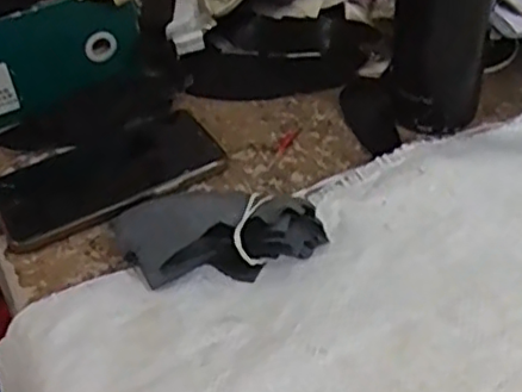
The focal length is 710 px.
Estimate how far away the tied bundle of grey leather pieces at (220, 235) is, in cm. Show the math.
Endpoints: (117, 246), (324, 228)
True span ≈ 13.0 cm
Apparent span = √((324 − 117)² + (246 − 228)²) = 208 px
Depth = focal length × true span / apparent span = 710 × 13.0 / 208 = 44.4 cm
